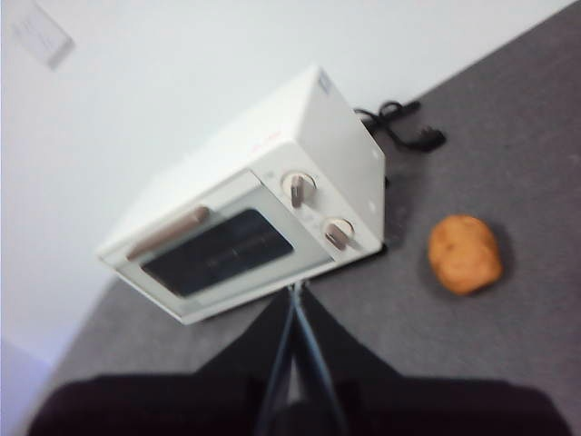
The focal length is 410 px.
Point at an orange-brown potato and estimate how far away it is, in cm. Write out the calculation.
Position in the image: (463, 250)
Edges: (447, 217), (479, 287)
Size in the image = sqrt((479 - 447)^2 + (287 - 217)^2) = 77 px
Actual size: about 7.6 cm
Depth = focal length * actual size / size in the image = 410 * 7.6 / 77 = 40.5 cm
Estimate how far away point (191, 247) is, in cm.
53.3
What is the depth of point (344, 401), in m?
0.067
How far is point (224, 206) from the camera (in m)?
0.475
